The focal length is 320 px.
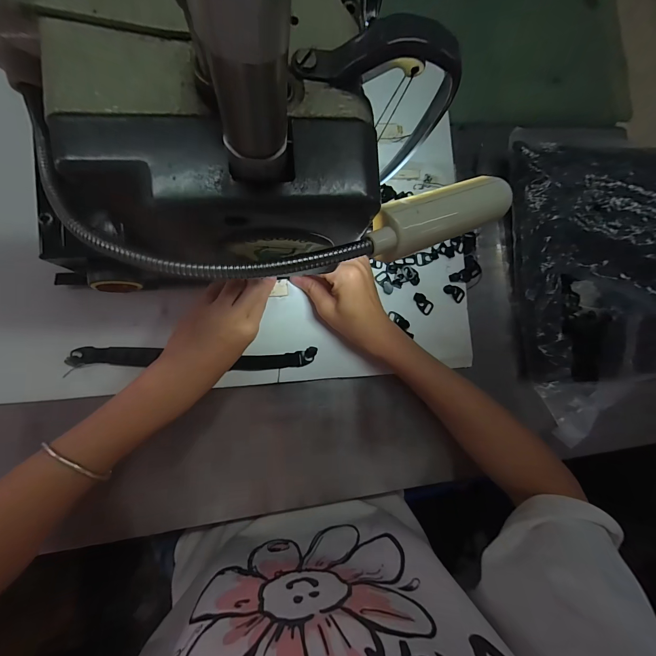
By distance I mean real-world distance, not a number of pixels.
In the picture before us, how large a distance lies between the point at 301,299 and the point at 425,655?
28.7 cm

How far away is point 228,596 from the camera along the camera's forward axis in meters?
0.256

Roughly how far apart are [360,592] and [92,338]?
0.324 m

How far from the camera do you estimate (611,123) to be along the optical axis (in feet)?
1.330

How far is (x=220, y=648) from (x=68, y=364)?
0.263 m

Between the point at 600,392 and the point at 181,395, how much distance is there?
43.3 centimetres

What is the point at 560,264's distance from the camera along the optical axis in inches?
13.70

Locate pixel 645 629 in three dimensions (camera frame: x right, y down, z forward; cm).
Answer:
(21.1, 20.0, 21.0)

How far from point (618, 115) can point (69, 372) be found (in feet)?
2.305

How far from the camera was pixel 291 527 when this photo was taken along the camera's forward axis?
0.369 m

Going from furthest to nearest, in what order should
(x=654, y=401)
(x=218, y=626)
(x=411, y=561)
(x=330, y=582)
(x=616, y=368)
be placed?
(x=654, y=401) → (x=616, y=368) → (x=411, y=561) → (x=330, y=582) → (x=218, y=626)

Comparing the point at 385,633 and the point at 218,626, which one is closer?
the point at 385,633

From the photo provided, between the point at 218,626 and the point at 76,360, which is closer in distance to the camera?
the point at 218,626

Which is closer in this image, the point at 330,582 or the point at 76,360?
the point at 330,582

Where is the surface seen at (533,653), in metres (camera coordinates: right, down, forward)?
(0.140, 0.222, 0.215)

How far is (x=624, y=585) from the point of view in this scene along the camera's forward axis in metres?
0.229

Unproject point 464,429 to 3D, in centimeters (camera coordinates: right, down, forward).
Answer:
(13.5, 10.1, 31.2)

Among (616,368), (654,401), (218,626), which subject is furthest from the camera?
(654,401)

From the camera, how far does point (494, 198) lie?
0.153 metres

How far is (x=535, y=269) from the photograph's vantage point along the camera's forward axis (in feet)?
1.174

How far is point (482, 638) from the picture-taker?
21.1cm

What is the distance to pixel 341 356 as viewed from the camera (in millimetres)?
332

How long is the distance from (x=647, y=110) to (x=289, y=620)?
0.682 m
